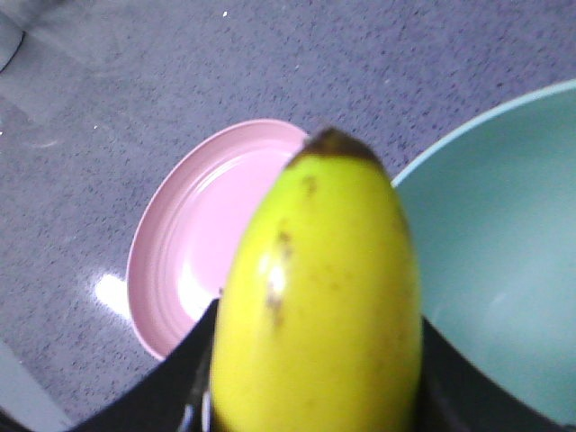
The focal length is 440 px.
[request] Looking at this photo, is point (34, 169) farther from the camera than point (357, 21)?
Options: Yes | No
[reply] Yes
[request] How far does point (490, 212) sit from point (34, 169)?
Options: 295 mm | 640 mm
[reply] 640 mm
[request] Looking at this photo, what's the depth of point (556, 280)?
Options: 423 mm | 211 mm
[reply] 211 mm
